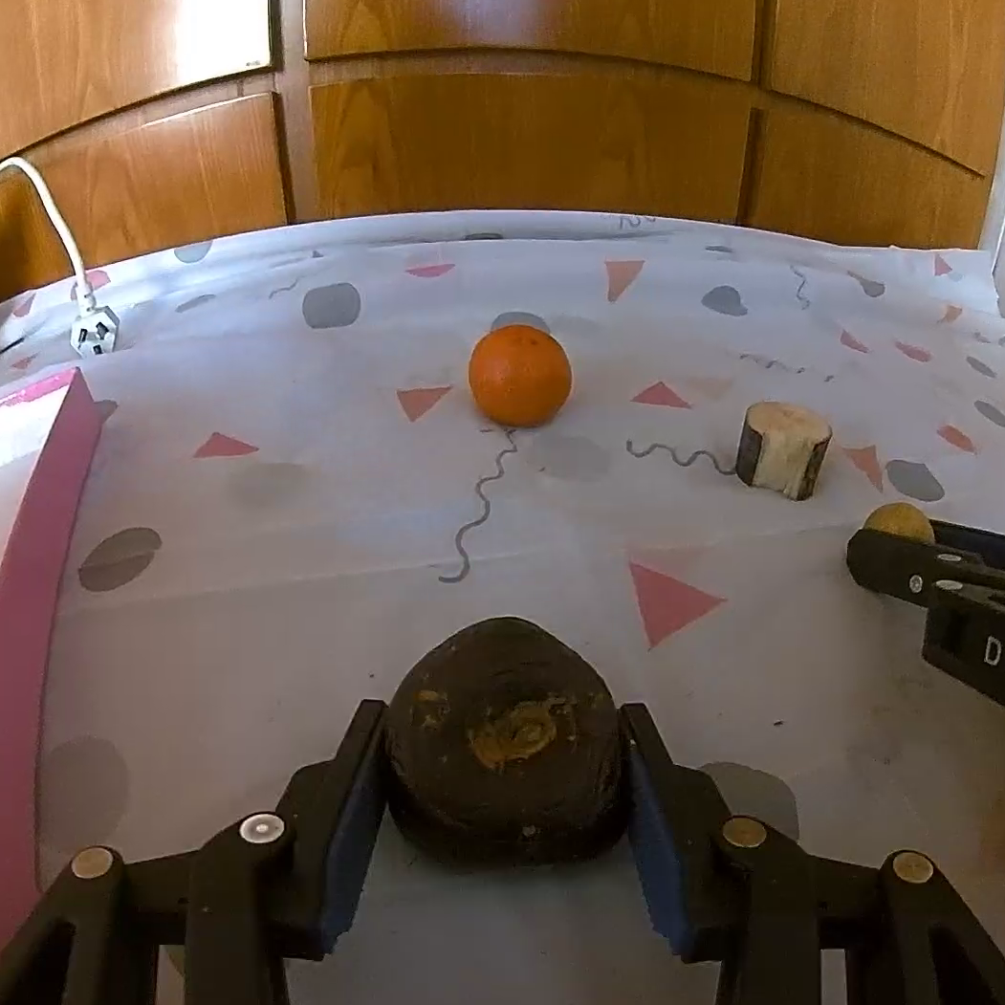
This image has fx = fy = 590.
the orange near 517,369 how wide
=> 3.7 cm
